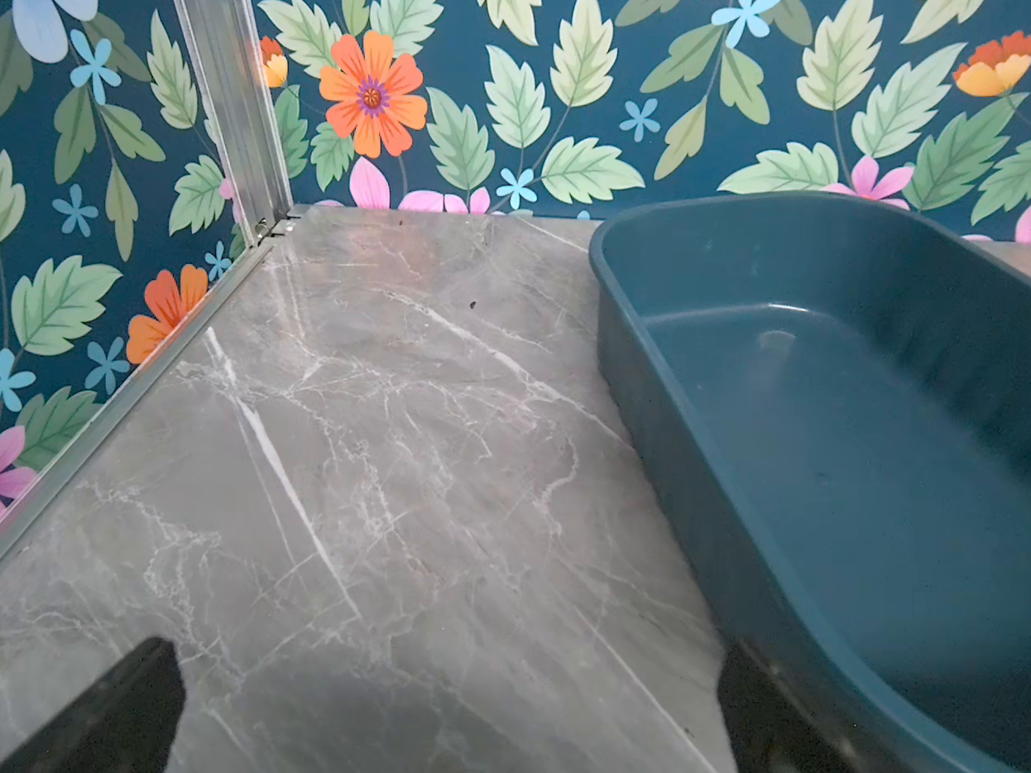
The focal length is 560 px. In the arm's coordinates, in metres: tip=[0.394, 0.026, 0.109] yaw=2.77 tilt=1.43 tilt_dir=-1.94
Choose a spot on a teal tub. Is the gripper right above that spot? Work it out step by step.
Teal tub: at (939, 453)
Spot straight below the gripper: below the image
Gap right in the image ≈ 0.202 m
Gap up in the image ≈ 0.117 m
Image right, in the arm's axes = (cos(yaw), sin(yaw)) = (cos(2.77), sin(2.77)) = (-0.932, 0.363)
Image up, in the arm's axes = (-sin(yaw), cos(yaw)) = (-0.363, -0.932)
Move = gap right * image right + gap up * image up = 0.202 * (-0.932, 0.363) + 0.117 * (-0.363, -0.932) = (-0.231, -0.036) m
Target = tip + move = (0.394, 0.026) + (-0.231, -0.036) = (0.163, -0.010) m
Distance to move = sqrt((-0.231)^2 + (-0.036)^2) = 0.234 m
Lined up (within 0.02 m)? 0.234 >= 0.02, so no
